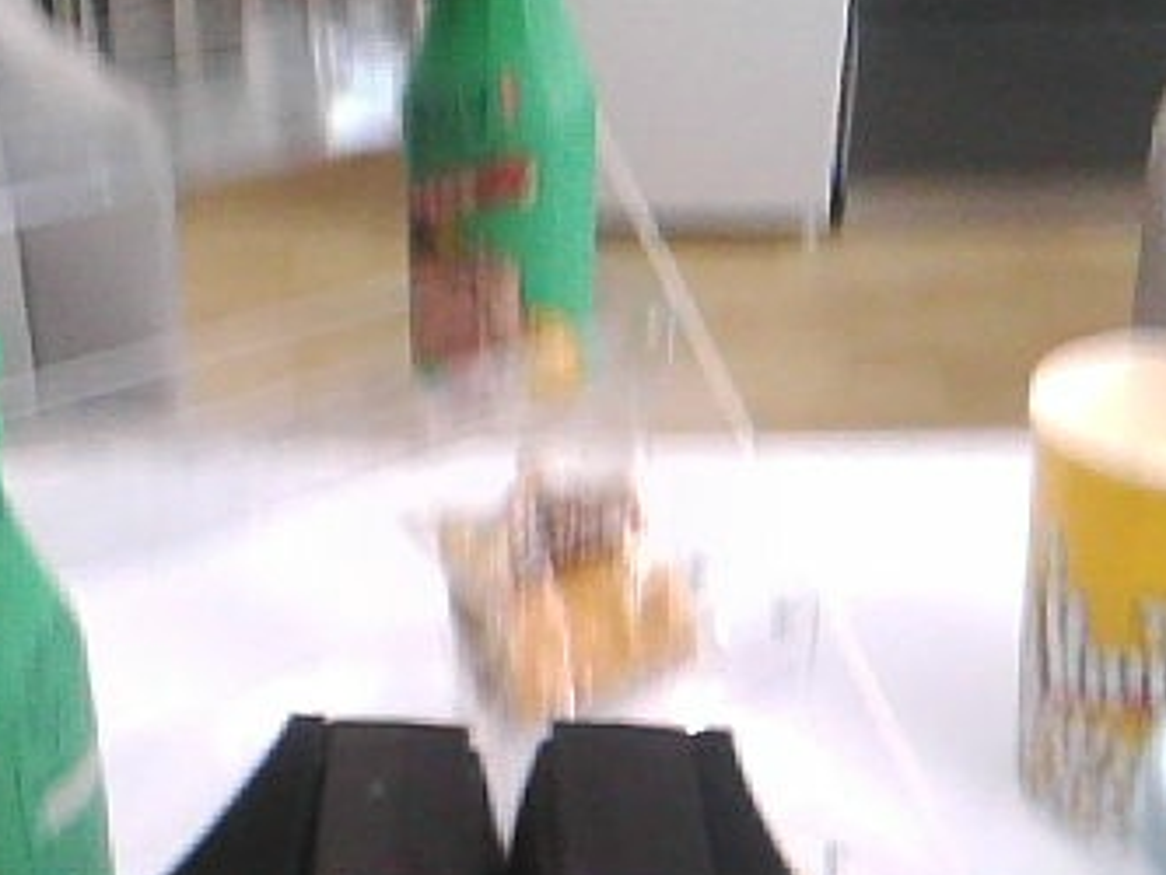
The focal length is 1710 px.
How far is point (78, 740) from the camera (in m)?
0.430
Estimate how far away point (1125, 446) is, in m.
0.646
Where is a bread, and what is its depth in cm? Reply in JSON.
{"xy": [572, 596], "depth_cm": 56.1}
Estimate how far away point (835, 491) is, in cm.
94.5
